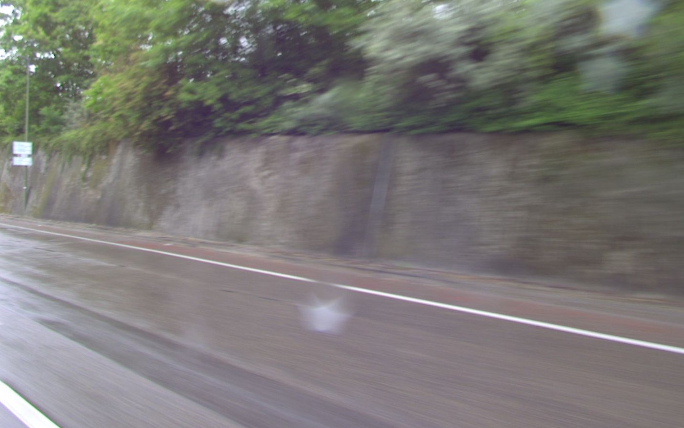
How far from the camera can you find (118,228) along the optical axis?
15825 millimetres

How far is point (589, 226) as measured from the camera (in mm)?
6543

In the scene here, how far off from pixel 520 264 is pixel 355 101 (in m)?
4.91

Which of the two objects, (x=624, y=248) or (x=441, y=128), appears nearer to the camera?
(x=624, y=248)

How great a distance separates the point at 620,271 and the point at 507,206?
5.40 feet

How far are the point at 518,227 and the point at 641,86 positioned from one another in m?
2.43

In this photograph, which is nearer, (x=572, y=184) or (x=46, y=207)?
(x=572, y=184)

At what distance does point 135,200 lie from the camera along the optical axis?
50.4 feet

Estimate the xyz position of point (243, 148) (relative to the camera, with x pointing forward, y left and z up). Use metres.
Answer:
(11.97, 2.52, 1.63)

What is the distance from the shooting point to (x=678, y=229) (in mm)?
5919

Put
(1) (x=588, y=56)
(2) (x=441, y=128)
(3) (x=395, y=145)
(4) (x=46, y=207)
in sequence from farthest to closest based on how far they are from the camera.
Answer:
(4) (x=46, y=207) → (3) (x=395, y=145) → (2) (x=441, y=128) → (1) (x=588, y=56)

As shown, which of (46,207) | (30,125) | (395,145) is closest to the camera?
(395,145)

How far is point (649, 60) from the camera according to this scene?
6.59 meters

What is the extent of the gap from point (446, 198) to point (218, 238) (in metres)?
6.23

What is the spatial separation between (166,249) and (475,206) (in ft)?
25.9

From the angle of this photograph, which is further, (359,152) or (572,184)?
(359,152)

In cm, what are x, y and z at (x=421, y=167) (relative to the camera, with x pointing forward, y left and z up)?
(842, -137, 80)

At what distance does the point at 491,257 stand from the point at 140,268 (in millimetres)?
11591

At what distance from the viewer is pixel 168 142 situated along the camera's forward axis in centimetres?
1474

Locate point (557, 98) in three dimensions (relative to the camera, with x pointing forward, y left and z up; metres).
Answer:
(7.21, -3.15, 1.67)

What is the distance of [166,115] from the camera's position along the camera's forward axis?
43.1ft

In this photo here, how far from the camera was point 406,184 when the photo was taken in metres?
8.48

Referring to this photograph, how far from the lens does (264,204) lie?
10936 mm
